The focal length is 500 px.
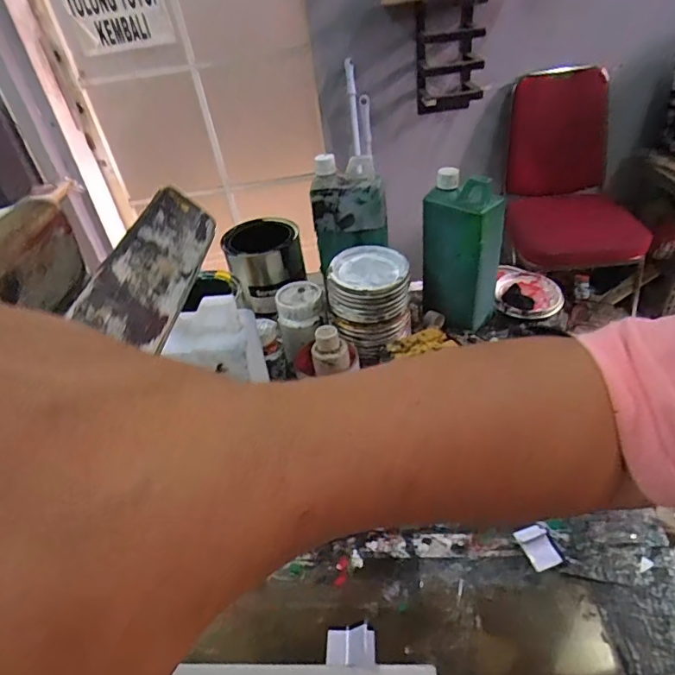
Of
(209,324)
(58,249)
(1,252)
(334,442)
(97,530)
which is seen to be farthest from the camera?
(209,324)

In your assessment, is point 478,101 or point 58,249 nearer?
point 58,249

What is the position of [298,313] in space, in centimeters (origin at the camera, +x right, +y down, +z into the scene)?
(-5.0, -3.0, 63.1)

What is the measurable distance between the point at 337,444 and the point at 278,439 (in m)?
0.02

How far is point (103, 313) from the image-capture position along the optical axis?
161 millimetres

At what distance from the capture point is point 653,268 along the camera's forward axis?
1.91 m

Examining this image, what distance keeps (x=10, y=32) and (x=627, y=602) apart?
2.11m

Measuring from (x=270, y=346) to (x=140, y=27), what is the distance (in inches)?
64.25

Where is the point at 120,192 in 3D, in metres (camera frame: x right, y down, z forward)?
(-0.902, -0.605, 2.069)

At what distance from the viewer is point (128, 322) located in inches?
6.51

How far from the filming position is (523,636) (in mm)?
494

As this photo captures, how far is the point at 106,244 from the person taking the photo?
2047 mm

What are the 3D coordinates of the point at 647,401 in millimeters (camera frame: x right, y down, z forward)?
(143, 30, 229)

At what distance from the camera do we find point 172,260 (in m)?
0.20

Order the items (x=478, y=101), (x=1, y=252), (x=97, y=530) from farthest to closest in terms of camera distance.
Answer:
1. (x=478, y=101)
2. (x=1, y=252)
3. (x=97, y=530)

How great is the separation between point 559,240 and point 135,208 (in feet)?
5.53

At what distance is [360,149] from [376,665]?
5.723ft

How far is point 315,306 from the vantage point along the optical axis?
638 millimetres

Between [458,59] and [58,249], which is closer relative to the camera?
[58,249]

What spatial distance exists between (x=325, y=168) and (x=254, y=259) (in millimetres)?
151

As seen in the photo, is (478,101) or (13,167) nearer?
(13,167)

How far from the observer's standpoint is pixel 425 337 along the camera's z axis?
0.65 metres

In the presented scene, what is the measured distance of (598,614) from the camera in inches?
16.72
